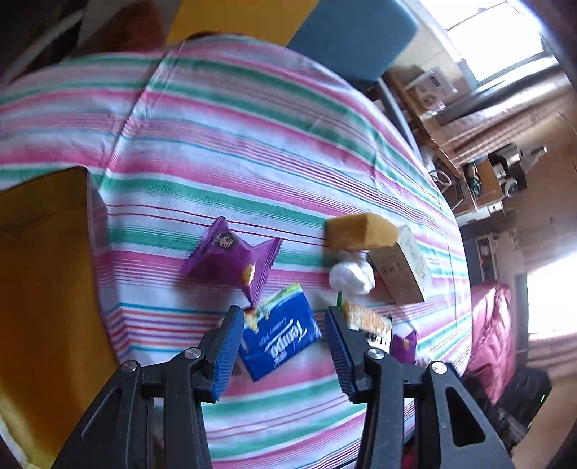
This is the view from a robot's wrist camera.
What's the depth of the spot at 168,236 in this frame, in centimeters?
It's roughly 16 cm from the lens.
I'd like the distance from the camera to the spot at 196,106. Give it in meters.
0.20 m, roughly.
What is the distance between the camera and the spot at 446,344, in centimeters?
37 cm or so.
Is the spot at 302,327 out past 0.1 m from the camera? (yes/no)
Yes
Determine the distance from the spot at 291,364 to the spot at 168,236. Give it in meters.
My estimate is 0.16 m.
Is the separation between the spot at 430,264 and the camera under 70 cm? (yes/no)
Yes
